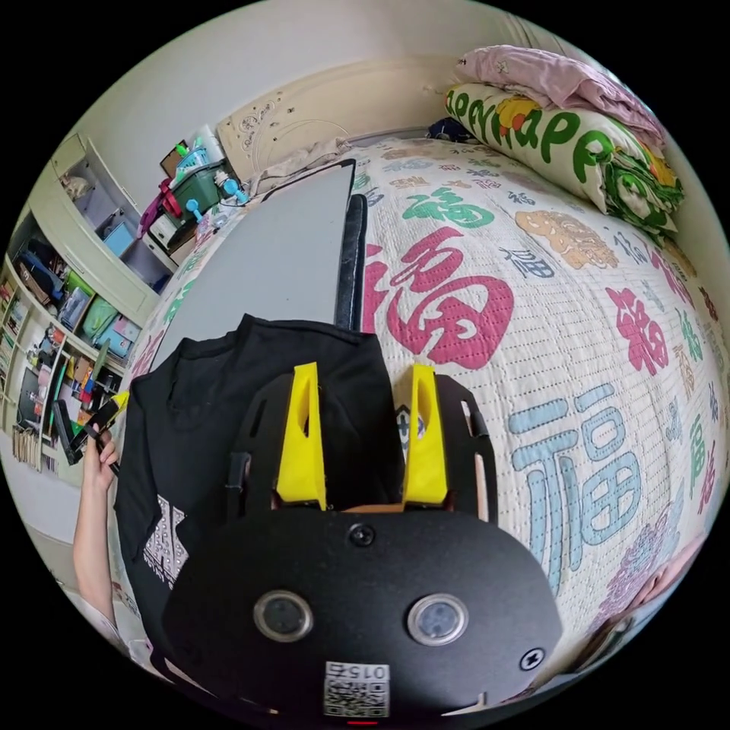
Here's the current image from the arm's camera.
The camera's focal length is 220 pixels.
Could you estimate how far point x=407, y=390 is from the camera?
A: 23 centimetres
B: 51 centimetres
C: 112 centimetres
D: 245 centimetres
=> A
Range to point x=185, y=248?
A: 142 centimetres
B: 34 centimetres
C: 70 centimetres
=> A
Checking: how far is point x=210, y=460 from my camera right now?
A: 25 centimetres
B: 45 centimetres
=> A
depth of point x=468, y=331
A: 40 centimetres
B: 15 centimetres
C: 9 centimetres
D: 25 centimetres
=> D
